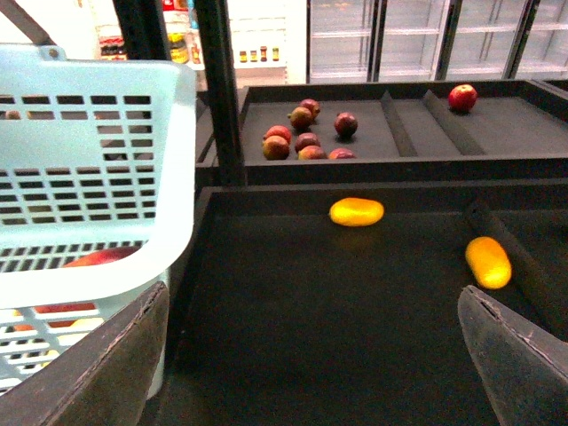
whats the distance gripper tips -> the basket near <89, 177>
Tell me briefly.
Around 37.3 centimetres to the basket near <89, 177>.

